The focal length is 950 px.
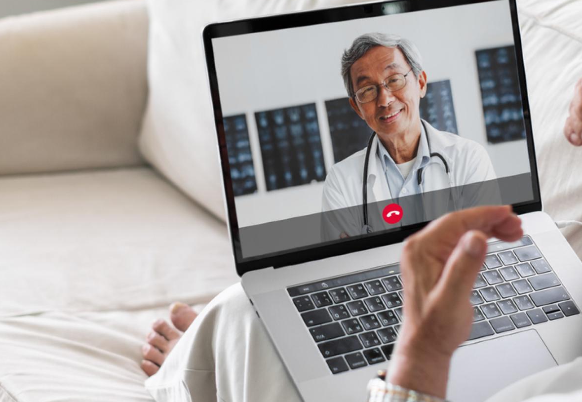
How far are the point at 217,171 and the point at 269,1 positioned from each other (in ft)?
1.03

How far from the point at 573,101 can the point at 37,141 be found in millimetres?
1315

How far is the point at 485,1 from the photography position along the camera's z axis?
1.07m

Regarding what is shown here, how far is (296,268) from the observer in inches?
39.3

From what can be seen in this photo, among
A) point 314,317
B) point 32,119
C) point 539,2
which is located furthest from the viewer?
point 32,119

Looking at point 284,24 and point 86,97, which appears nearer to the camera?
point 284,24

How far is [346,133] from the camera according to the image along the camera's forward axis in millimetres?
1031

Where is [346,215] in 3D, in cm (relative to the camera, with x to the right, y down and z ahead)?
(6, 2, 103)

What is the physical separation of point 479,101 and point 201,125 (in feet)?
2.61

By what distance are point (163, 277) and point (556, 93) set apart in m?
0.74

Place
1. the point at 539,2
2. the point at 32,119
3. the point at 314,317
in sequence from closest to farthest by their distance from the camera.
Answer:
the point at 314,317 → the point at 539,2 → the point at 32,119

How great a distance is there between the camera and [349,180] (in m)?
1.03

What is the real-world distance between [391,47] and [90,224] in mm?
878

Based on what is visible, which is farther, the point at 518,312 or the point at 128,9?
the point at 128,9

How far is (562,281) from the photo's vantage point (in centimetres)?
98

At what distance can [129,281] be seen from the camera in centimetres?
159

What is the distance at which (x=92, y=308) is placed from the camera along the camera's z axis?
1525 millimetres

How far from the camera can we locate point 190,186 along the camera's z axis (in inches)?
72.0

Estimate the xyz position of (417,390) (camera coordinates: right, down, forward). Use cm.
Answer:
(10, 15, 74)

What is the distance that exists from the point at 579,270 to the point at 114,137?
4.08 ft

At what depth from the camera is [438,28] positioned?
1.06 meters

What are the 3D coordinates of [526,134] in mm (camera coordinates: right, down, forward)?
(265, -75, 1054)

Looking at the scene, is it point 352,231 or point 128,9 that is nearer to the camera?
point 352,231
